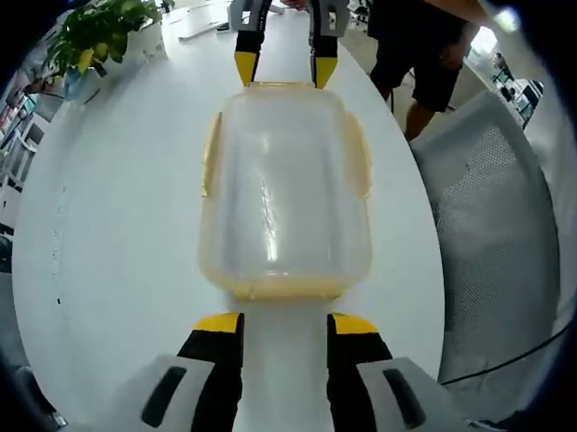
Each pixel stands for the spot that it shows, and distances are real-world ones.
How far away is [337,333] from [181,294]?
0.503 ft

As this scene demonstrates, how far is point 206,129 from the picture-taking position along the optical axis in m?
0.22

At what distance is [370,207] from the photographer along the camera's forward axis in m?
0.20

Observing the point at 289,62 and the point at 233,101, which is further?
the point at 289,62

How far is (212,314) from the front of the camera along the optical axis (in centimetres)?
15.9

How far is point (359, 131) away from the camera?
0.23 m

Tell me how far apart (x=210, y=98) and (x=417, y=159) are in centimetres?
32.1

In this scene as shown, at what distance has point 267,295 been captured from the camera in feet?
0.55

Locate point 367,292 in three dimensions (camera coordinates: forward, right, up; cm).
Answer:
(17.5, 7.9, -7.6)

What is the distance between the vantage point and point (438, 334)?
0.532 ft

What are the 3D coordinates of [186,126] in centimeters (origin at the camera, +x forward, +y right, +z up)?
(22.2, -13.7, 12.3)

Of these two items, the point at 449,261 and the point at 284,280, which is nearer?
the point at 284,280

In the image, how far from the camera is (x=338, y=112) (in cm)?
24.4

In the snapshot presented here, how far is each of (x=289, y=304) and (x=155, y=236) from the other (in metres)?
0.16

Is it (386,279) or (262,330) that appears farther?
(386,279)

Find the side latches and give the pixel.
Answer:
[212, 157]

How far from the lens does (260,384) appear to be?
139mm

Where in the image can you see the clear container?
(285, 184)

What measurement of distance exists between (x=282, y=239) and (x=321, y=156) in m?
0.10
